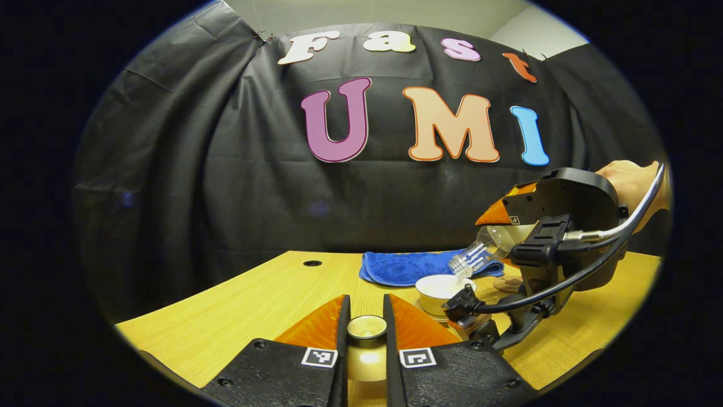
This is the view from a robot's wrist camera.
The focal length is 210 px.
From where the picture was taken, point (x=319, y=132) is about 64 centimeters away.
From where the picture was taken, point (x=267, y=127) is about 64 centimeters away.
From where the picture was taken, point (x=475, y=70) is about 58 centimeters away.
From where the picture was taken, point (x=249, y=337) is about 16 centimeters away.
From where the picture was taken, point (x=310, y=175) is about 67 centimeters away.
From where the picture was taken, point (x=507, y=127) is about 58 centimeters away.
